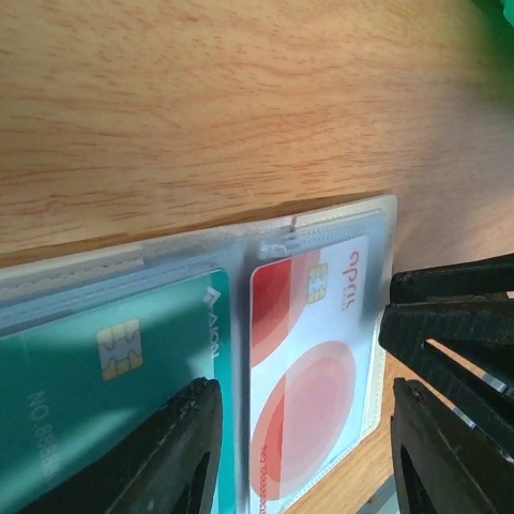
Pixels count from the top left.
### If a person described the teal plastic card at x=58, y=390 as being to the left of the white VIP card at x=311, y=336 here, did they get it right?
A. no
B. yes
B

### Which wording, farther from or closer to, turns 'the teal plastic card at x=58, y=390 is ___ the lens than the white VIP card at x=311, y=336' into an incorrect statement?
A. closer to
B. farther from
B

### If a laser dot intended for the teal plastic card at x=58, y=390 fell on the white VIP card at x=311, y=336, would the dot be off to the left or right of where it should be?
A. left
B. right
B

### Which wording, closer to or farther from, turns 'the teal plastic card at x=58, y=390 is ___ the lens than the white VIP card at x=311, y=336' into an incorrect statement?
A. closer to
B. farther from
B

